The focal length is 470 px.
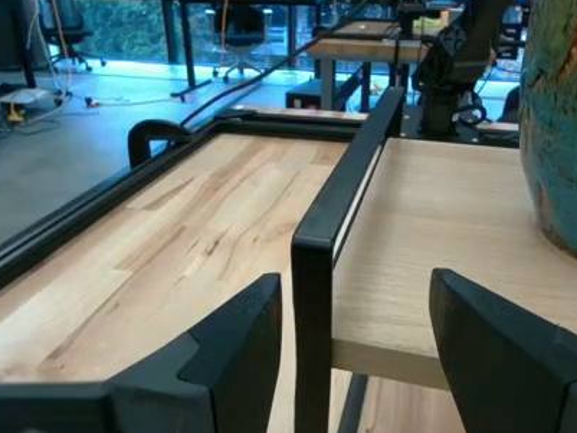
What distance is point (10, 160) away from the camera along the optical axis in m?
3.393

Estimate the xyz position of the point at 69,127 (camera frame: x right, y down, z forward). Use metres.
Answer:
(-1.875, -0.768, 4.069)

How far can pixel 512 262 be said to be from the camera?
0.168 metres

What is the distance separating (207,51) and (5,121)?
1922mm

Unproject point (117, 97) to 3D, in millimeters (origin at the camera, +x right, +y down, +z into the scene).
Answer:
(-1661, -1164, 4587)

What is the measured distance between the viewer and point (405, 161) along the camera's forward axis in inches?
10.52

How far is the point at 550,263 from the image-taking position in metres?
0.166

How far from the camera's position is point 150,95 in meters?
4.608

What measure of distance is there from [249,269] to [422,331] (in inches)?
12.87

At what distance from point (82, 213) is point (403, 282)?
463mm

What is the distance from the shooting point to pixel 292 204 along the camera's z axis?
581mm

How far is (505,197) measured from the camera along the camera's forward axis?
0.221 m

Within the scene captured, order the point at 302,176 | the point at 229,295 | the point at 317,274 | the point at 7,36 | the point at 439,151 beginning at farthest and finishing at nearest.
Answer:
1. the point at 7,36
2. the point at 302,176
3. the point at 229,295
4. the point at 439,151
5. the point at 317,274

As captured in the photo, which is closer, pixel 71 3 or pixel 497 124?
pixel 497 124

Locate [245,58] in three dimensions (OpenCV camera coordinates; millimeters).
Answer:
(-419, -1556, 4576)

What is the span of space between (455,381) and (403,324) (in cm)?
4.9

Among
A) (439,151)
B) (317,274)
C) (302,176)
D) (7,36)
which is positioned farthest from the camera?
(7,36)

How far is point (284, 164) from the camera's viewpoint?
703 millimetres

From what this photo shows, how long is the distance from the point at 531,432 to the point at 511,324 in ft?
0.054

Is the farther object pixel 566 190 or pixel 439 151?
pixel 439 151

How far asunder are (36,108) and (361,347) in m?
4.904

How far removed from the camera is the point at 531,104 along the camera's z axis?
0.511ft

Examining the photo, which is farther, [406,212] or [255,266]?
[255,266]
